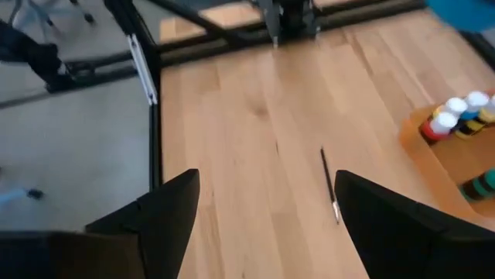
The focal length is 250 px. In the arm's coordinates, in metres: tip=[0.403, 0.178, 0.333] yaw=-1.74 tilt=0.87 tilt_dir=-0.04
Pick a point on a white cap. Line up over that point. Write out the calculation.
White cap: at (444, 122)
Going straight down, the gripper lands at: (285, 250)
Gap right in the picture: about 0.252 m
Gap up in the picture: about 0.166 m
Picture right, in the arm's axes = (cos(yaw), sin(yaw)) = (cos(-1.74), sin(-1.74)) = (-0.168, -0.986)
Picture up, in the arm's axes = (-sin(yaw), cos(yaw)) = (0.986, -0.168)
Move = gap right * picture right + gap up * picture up = 0.252 * (-0.168, -0.986) + 0.166 * (0.986, -0.168) = (0.121, -0.276) m
Target = tip + move = (0.403, 0.178) + (0.121, -0.276) = (0.524, -0.098) m
Length of the move = sqrt(0.121^2 + (-0.276)^2) = 0.301 m
Lined up before the move (within 0.02 m)? 0.301 >= 0.02, so no
